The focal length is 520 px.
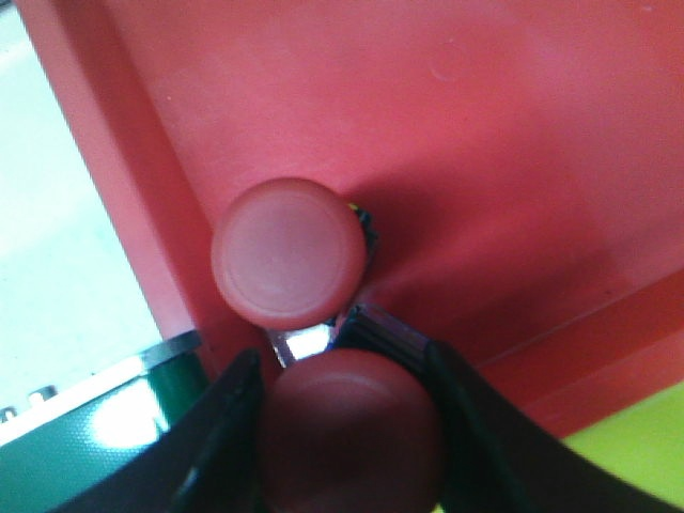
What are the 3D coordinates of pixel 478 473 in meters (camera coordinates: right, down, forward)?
(0.020, 0.033, 0.076)

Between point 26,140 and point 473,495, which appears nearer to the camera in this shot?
point 473,495

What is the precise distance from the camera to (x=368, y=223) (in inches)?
7.33

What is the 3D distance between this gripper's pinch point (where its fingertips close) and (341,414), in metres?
0.03

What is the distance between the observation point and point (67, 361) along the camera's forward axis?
0.21 metres

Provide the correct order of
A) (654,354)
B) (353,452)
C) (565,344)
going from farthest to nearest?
(565,344), (654,354), (353,452)

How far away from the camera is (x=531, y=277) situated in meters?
0.19

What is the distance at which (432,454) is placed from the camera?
3.48 inches

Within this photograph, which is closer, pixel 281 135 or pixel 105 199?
pixel 105 199

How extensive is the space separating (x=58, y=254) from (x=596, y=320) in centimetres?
20.9

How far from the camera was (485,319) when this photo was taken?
0.637 feet

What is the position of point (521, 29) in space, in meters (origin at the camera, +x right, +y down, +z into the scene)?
(0.070, -0.083, 0.204)

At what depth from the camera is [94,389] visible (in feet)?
0.44

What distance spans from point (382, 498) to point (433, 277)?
120mm

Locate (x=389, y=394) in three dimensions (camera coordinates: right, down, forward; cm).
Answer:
(0.9, 2.6, 8.9)

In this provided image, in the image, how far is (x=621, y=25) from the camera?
20.0 centimetres

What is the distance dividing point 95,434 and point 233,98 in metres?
0.14

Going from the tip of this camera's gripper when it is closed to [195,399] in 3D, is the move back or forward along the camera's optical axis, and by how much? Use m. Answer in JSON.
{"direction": "forward", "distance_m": 0.026}

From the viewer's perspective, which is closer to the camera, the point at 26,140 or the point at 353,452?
the point at 353,452

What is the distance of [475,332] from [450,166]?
0.06 meters

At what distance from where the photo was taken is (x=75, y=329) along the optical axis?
0.703 feet

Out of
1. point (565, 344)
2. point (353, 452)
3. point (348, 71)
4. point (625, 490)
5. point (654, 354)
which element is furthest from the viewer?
point (348, 71)

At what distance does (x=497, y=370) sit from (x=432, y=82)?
0.363 feet

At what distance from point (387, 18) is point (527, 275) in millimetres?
114

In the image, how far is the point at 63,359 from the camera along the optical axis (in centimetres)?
21.3

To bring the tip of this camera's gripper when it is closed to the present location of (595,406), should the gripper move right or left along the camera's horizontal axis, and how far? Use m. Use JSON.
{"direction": "right", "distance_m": 0.075}

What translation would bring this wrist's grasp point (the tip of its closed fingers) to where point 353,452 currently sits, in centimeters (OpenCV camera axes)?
(-0.1, 0.2, -3.0)
